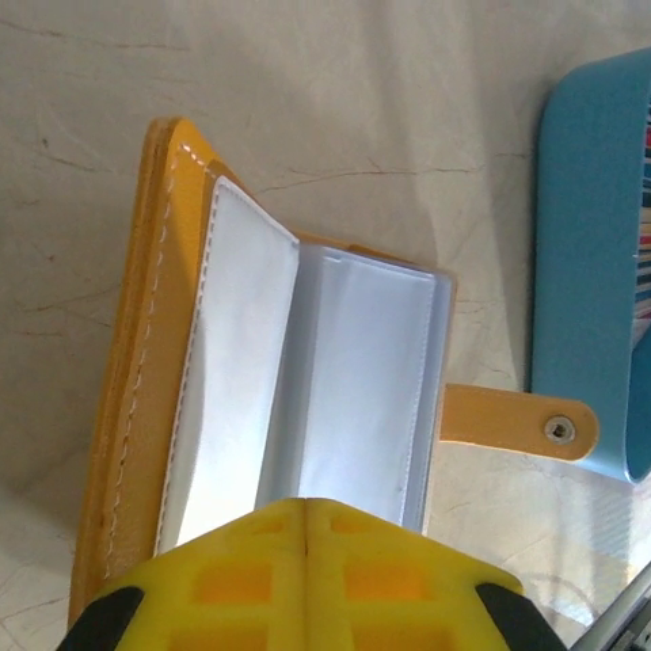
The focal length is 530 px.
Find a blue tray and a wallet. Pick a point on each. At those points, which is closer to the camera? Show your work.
Blue tray: at (594, 122), depth ≈ 20.6 cm
Wallet: at (274, 372), depth ≈ 13.1 cm
Depths: 13.1 < 20.6
Closer: wallet
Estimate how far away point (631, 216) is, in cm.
20.1
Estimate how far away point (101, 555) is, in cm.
7.4
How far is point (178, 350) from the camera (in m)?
0.087
